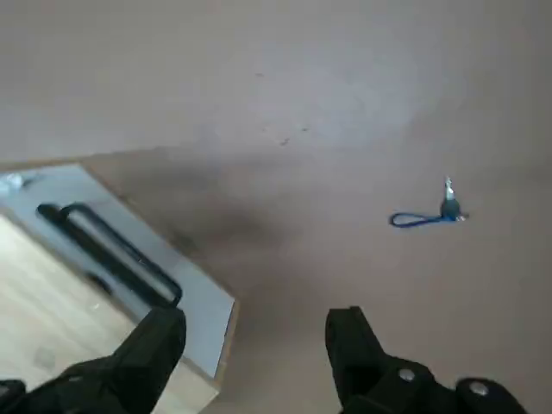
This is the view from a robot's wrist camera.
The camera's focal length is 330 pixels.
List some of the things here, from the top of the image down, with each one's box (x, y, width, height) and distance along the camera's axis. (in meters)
1. wooden drawer box: [0, 164, 238, 249], 0.336 m
2. key with blue cord: [389, 177, 79, 52], 0.522 m

